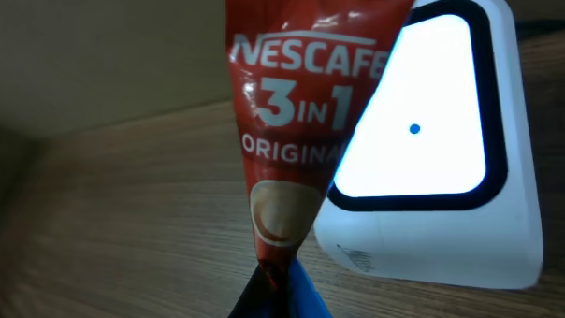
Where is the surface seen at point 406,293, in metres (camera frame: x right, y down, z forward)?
(0.070, 0.076, 0.171)

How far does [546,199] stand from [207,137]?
285 mm

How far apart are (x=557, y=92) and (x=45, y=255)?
0.59 metres

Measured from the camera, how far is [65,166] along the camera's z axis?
20.71 inches

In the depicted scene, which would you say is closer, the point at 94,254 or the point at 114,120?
the point at 94,254

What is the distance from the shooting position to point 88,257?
1.194 ft

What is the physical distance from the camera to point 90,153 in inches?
19.25

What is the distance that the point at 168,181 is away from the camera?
33.8cm

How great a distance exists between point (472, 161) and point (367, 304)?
0.356 ft

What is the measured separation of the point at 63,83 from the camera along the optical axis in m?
0.39

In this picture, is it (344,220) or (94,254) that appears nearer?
(344,220)

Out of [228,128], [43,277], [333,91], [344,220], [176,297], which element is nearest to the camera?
[333,91]

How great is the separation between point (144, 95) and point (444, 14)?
342mm

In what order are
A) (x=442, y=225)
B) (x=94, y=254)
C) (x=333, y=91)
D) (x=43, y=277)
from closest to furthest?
(x=333, y=91) → (x=442, y=225) → (x=94, y=254) → (x=43, y=277)

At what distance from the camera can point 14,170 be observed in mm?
667

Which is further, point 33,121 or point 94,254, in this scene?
point 33,121

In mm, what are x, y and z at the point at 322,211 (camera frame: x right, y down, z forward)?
(20, 26, 150)

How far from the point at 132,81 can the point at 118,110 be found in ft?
0.38

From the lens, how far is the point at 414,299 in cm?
16.7

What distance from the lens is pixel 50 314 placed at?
0.36m

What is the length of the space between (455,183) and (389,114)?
0.04 meters

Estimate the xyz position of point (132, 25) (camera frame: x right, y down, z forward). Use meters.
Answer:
(-0.127, -0.113, 0.255)

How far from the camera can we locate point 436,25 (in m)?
0.13
